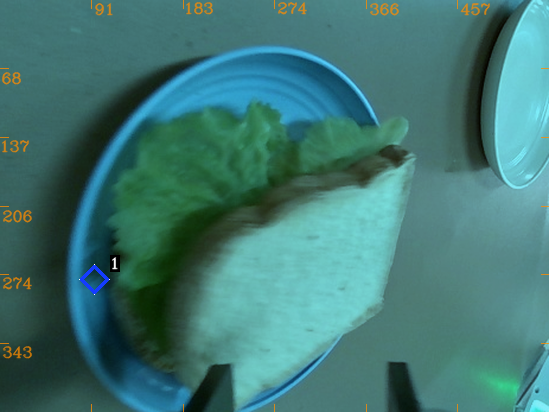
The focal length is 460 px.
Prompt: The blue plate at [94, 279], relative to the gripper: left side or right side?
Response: left

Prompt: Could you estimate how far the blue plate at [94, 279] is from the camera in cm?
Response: 19.5 cm

